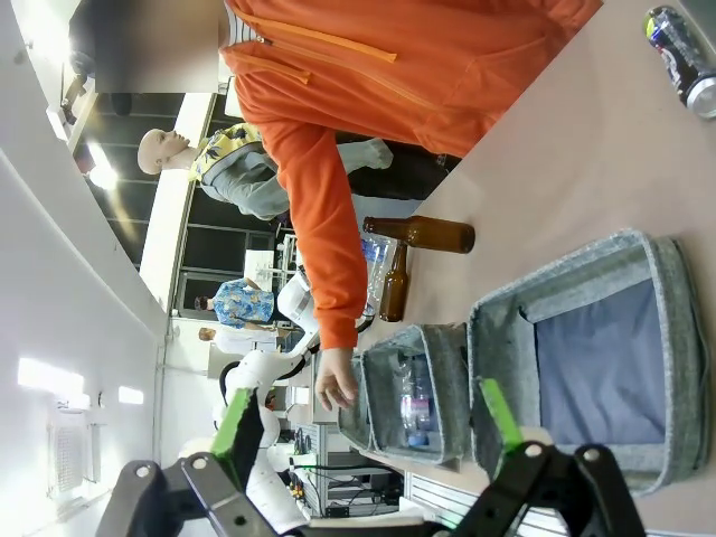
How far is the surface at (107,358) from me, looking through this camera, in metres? About 3.322 metres
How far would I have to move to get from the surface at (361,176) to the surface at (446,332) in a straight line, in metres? About 0.870 metres
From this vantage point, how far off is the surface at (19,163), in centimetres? About 168.5 centimetres
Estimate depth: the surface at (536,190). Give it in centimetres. About 52.0 centimetres
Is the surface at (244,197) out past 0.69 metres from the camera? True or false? True
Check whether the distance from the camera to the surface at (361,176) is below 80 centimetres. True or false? False
